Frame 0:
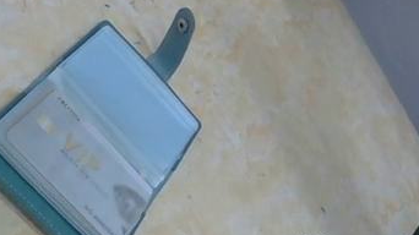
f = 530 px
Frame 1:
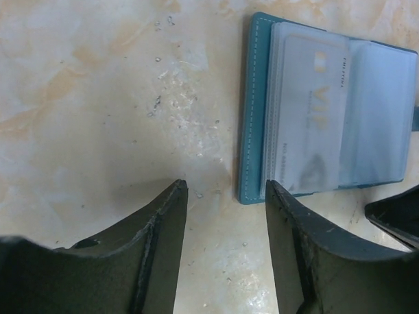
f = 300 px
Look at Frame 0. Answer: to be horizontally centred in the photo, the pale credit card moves right.
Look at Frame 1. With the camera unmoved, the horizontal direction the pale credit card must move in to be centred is left.
